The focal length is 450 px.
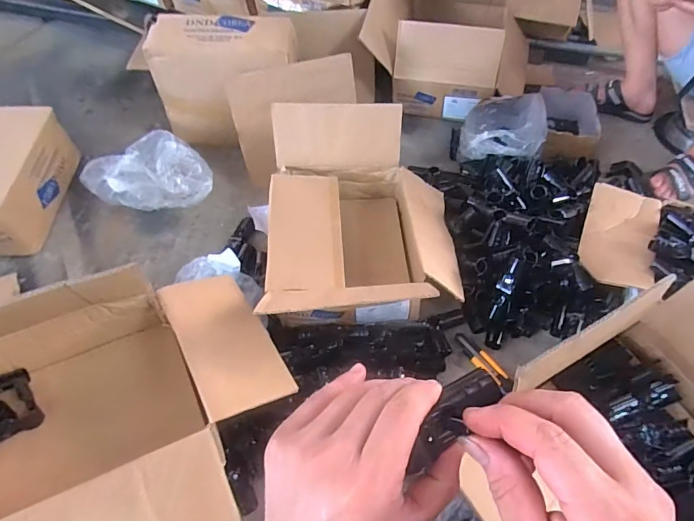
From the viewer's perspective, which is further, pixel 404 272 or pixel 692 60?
pixel 692 60

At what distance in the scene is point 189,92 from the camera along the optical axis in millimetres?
1099

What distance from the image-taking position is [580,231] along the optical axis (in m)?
0.918

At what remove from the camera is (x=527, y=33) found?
1406mm

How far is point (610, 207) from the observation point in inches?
35.90

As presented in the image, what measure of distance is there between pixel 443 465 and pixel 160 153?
981 millimetres

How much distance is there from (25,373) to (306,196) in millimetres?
561

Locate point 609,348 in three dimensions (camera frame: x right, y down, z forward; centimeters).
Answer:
(45.0, 15.0, 74.4)

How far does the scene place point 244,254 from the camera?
37.46 inches

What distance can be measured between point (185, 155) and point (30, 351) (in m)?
0.498

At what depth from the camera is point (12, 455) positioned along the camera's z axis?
65.6 cm

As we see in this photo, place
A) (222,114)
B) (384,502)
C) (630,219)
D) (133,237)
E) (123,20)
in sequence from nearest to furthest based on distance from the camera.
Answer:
(384,502), (630,219), (133,237), (222,114), (123,20)

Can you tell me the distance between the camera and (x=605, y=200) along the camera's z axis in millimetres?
924

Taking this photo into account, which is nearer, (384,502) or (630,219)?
(384,502)

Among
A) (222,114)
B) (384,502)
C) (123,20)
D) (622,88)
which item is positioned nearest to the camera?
(384,502)

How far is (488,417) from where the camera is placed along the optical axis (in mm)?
238

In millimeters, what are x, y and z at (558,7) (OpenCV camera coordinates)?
(639, -762, 1318)

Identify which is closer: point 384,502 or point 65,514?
point 384,502

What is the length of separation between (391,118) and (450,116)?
1.502 feet

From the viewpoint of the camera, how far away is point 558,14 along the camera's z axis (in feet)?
4.369

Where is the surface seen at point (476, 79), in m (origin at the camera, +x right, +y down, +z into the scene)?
(0.350, -0.486, 1.187)

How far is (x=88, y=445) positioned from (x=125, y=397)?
82 mm

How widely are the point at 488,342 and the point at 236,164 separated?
2.456ft
